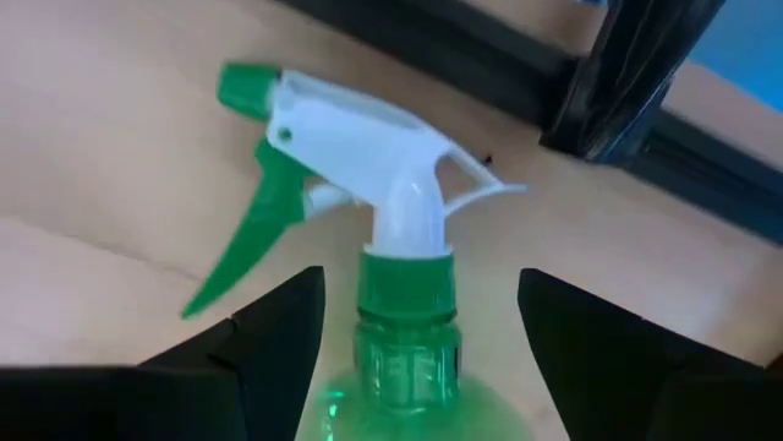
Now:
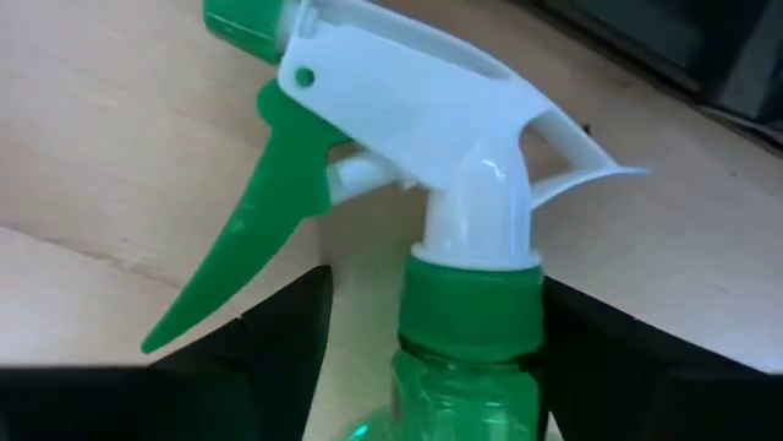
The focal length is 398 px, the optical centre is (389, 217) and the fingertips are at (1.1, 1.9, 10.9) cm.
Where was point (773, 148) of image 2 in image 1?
[626, 171]
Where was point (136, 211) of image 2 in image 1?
[163, 221]
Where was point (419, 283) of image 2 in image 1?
[368, 270]
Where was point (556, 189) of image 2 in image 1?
[460, 202]
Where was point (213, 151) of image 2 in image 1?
[218, 177]
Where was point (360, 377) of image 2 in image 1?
[335, 346]
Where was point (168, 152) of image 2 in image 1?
[184, 178]
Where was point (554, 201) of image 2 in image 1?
[462, 211]
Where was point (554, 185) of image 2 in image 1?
[460, 200]
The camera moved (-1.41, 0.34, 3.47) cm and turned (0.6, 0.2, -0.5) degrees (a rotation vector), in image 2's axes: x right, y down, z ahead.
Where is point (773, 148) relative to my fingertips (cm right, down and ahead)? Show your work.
In image 1: (626, 171)
Lens distortion: small
Corrected for the turn = (626, 171) rotated by (-0.6, -0.2, 0.5) degrees = (624, 177)
Parallax in x = 624 - 773 = -149 px
Pixels from centre = 624 - 389 = 235 px
Depth = (focal length * move right - pixels from centre * move ahead) / parallax = (398 * (-1.41) - 235 * 3.47) / (-149) = (-561.18 - 815.45) / (-149) = -1376.63 / (-149) = 9.2 cm
Right of the camera = (x - centre x) * depth / focal length = (773 - 389) * 9.2 / 398 = 8.9 cm
Down from the camera = (y - centre y) * depth / focal length = (148 - 217) * 9.2 / 398 = -1.6 cm
From the fingertips = (right, down, depth) - fingertips = (8.9, -1.6, 9.2) - (1.1, 1.9, 10.9) = (7.8, -3.5, -1.7) cm
Between the fingers? no
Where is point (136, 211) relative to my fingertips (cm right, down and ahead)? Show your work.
In image 1: (163, 221)
Lens distortion: small
Corrected for the turn = (163, 221) rotated by (-0.6, -0.2, 0.5) degrees = (161, 223)
Parallax in x = 161 - 136 = 25 px
Pixels from centre = 161 - 389 = -228 px
Depth = (focal length * move right - pixels from centre * move ahead) / parallax = (398 * (-1.41) - (-228) * 3.47) / 25 = (-561.18 - (-791.16)) / 25 = 229.98 / 25 = 9.2 cm
Right of the camera = (x - centre x) * depth / focal length = (136 - 389) * 9.2 / 398 = -5.8 cm
Down from the camera = (y - centre y) * depth / focal length = (211 - 217) * 9.2 / 398 = -0.1 cm
From the fingertips = (right, down, depth) - fingertips = (-5.8, -0.1, 9.2) - (1.1, 1.9, 10.9) = (-6.9, -2.0, -1.7) cm
Between the fingers? no
